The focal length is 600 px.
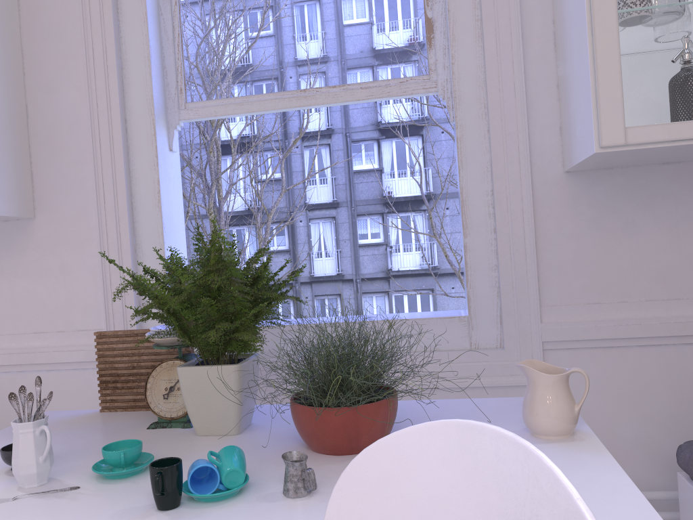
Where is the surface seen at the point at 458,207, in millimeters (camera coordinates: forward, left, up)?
(5172, -965, 452)

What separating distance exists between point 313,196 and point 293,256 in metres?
0.57

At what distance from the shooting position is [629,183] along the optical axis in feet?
5.93

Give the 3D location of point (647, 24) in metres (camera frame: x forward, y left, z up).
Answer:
(1.42, -0.71, 0.56)

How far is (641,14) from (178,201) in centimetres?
159

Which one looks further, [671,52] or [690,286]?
[690,286]

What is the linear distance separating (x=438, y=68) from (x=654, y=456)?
1.40 metres

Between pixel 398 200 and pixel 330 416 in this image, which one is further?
pixel 398 200

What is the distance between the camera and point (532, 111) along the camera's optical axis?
1847 millimetres

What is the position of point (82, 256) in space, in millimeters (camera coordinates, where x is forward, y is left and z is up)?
(2101, 923, 11)

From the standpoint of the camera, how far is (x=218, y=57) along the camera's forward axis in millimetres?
2157

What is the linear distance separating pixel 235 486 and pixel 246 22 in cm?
166

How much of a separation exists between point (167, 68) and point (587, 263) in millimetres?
1588

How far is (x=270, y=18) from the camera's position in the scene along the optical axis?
212 centimetres

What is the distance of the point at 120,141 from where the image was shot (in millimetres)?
2067

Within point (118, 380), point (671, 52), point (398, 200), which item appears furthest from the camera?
point (398, 200)

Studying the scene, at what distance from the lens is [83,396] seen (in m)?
2.11

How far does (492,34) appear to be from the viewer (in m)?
1.86

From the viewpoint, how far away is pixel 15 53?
2.09 meters

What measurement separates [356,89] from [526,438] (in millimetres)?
1296

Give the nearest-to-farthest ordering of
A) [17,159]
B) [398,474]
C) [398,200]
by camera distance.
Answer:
1. [398,474]
2. [17,159]
3. [398,200]

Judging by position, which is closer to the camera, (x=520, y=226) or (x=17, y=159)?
(x=520, y=226)

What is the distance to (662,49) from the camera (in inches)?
55.8
